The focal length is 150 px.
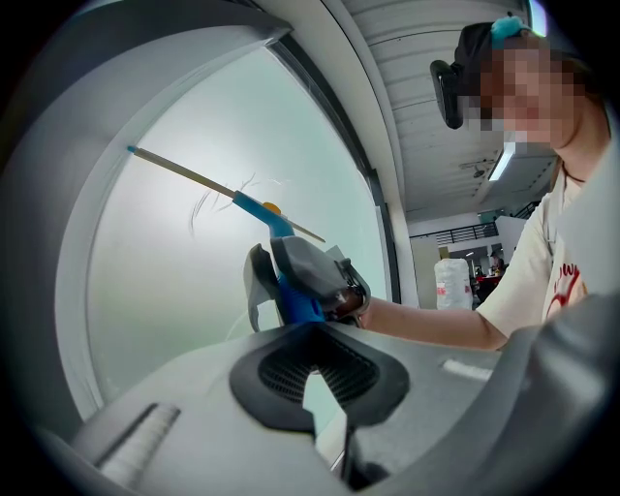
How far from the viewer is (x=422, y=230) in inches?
124.17

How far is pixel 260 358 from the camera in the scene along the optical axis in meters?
0.056

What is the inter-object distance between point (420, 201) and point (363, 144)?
6.759ft

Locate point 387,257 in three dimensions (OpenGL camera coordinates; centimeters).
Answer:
(74.6, -7.7, -133.5)

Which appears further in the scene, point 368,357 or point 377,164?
point 377,164

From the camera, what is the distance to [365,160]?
4.829ft

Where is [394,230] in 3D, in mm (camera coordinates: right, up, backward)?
(1329, 307, -2119)

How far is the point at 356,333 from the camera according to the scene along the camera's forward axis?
0.262 ft

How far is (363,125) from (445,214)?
3230 millimetres

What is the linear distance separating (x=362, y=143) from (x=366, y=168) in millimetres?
341

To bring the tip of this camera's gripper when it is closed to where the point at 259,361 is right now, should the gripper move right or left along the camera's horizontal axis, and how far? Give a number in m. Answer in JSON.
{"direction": "left", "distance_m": 0.031}

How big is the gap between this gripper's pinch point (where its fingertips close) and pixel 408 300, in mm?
2352

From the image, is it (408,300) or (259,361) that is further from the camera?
(408,300)

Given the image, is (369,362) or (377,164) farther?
(377,164)

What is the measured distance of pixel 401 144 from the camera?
4.714ft

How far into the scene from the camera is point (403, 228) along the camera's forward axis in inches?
80.74

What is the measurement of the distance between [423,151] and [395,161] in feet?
1.790

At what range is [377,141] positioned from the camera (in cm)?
123.5

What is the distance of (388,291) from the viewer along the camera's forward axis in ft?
4.203

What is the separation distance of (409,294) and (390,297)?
3.030ft

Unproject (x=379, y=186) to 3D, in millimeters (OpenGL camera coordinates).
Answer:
(804, 742, -1548)

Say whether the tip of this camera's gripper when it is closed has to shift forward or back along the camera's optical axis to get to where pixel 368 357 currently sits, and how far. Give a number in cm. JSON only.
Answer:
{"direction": "back", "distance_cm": 5.2}

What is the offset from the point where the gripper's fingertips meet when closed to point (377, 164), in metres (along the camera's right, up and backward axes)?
(0.789, 1.078, -1.409)

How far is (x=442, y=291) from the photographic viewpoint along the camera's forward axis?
85.7cm

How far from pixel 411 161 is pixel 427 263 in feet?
4.959
